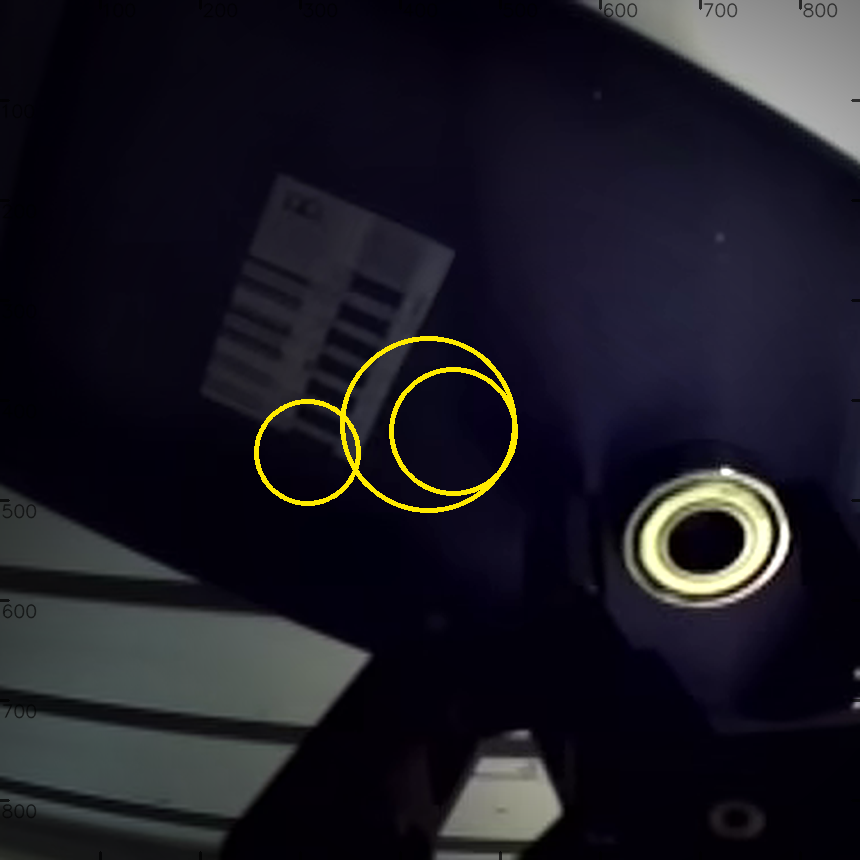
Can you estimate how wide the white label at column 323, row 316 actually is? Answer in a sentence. To grasp the white label at column 323, row 316, the gripper must open about 1.4 inches.
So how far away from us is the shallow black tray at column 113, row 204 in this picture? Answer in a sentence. The shallow black tray at column 113, row 204 is at a depth of 5.9 inches.
